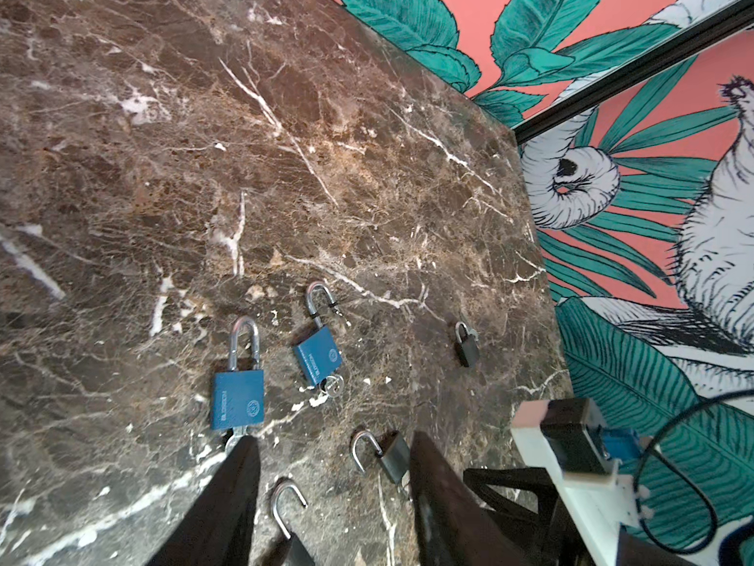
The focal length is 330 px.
If you listed the objects in the order a Hebrew reader scans a line, which comes first, the keyed padlock at 236,387 or the small grey padlock at 396,457? Answer in JSON.

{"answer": "the small grey padlock"}

Which way, leftward or rightward in the camera's view, must the small grey padlock at 396,457 be slid to knock into the keyed padlock at 236,387? Answer in JSON.

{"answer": "leftward"}

